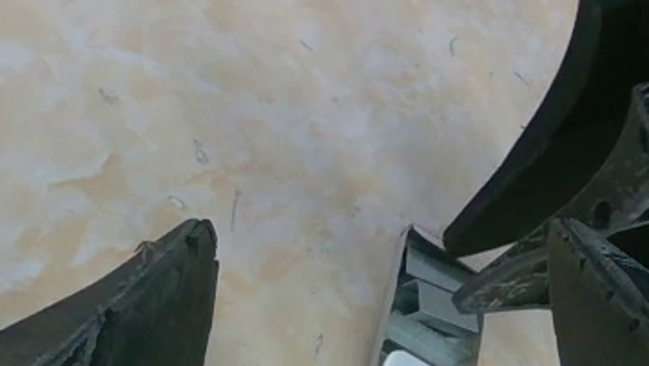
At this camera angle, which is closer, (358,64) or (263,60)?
(263,60)

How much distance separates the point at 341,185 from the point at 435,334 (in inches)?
2.78

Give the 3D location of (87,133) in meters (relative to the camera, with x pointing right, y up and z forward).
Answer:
(-0.080, 0.017, 0.271)

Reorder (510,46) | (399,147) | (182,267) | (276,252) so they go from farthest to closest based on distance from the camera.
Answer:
(510,46), (399,147), (276,252), (182,267)

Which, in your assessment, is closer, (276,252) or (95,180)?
(95,180)

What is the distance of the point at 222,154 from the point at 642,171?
6.22 inches

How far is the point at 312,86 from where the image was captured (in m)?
0.34

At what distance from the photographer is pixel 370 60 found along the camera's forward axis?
376 millimetres

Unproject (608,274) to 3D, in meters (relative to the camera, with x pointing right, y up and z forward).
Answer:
(0.041, -0.013, 0.112)

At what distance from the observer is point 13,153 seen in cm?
25.2

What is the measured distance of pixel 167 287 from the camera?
11.7 cm

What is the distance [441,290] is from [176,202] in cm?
10.6

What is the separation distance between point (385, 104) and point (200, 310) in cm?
23.8

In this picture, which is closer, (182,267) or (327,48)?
(182,267)

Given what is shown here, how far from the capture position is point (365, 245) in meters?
0.31

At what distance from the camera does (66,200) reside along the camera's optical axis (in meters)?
0.25

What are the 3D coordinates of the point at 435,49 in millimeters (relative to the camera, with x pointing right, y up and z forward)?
(60, 71, 414)

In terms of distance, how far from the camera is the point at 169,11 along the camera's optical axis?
1.058 ft

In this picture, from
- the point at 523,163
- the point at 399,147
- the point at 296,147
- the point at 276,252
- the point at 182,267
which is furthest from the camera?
the point at 399,147

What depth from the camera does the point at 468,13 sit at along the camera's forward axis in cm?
45.1

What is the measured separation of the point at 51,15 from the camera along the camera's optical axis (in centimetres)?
29.0

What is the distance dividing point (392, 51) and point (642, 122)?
0.21 metres
